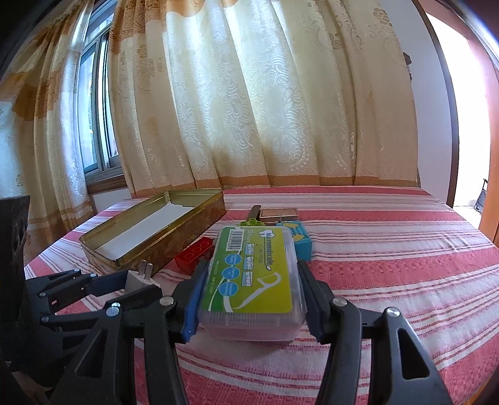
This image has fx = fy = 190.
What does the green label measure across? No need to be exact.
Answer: I'd estimate 42 mm.
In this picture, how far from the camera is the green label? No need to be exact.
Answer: I'd estimate 96 mm.
